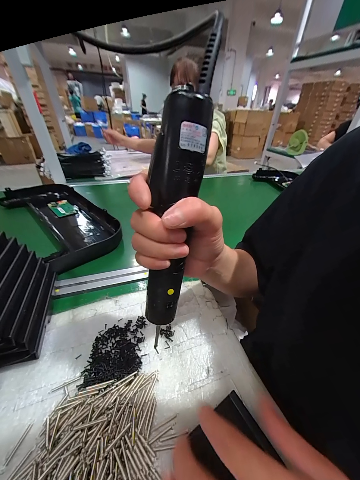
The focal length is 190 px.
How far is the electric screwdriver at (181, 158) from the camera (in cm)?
16.0
